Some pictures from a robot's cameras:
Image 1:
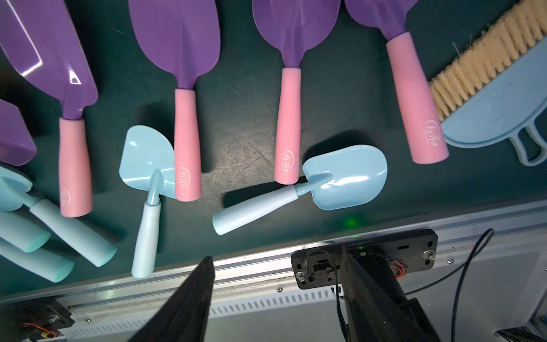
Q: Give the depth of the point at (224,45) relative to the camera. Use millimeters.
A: 174
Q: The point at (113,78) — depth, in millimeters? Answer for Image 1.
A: 183
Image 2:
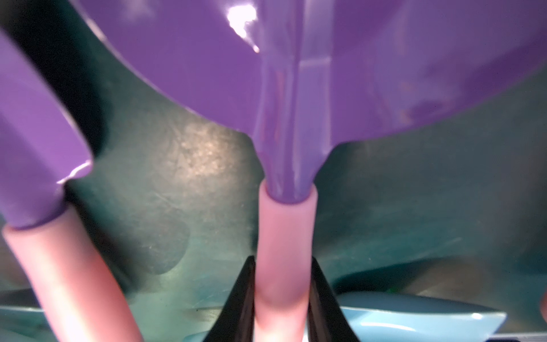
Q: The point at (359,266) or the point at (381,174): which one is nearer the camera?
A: point at (381,174)
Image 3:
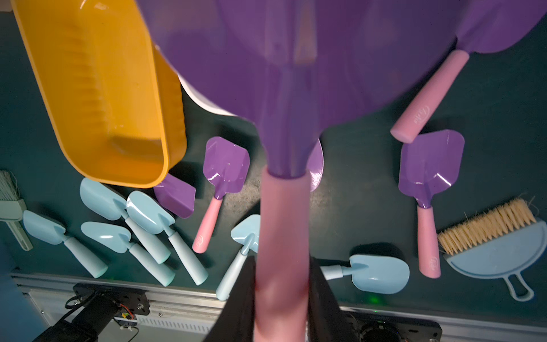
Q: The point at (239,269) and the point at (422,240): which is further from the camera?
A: point at (239,269)
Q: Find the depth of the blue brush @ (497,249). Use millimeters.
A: 271
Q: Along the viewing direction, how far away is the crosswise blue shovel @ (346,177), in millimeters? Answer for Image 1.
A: 215
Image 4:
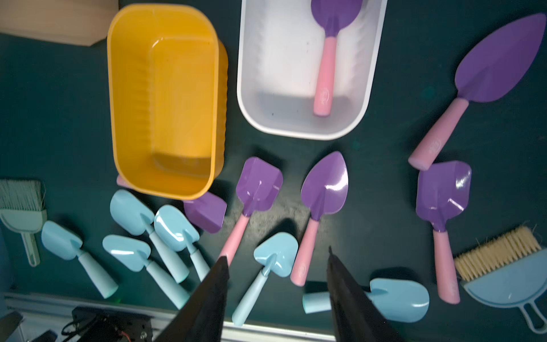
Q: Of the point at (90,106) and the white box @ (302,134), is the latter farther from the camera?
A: no
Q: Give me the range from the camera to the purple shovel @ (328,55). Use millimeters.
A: 263
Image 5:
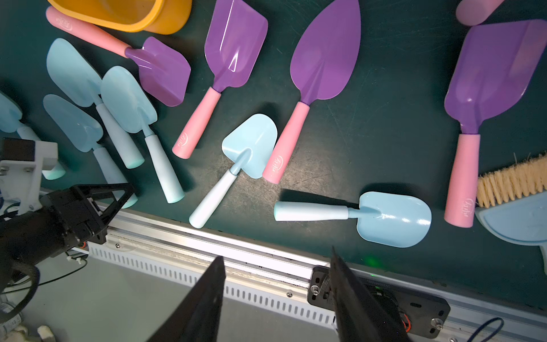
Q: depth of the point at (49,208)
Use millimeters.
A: 226
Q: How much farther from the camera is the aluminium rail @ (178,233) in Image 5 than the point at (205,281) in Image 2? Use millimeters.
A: 239
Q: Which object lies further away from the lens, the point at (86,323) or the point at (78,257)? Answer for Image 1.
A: point at (86,323)
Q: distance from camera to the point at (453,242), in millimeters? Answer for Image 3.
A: 280
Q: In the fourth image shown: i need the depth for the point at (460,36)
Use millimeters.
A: 256
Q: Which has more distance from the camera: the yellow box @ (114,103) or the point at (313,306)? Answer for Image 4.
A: point at (313,306)
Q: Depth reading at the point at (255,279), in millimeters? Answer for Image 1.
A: 303
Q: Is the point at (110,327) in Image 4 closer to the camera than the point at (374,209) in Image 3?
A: no
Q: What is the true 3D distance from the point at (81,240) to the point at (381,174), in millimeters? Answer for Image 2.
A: 117
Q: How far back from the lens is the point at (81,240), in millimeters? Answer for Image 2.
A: 76
